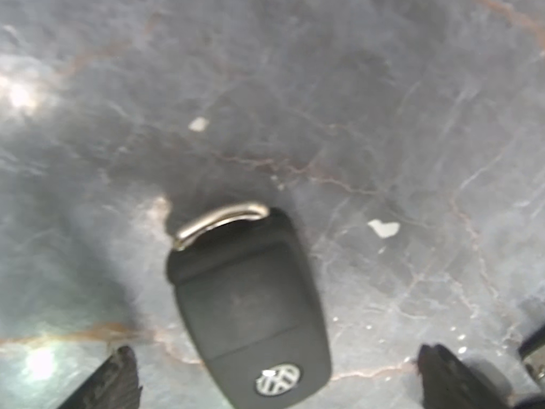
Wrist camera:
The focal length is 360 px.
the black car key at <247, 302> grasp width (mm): 31
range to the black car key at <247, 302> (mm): 84
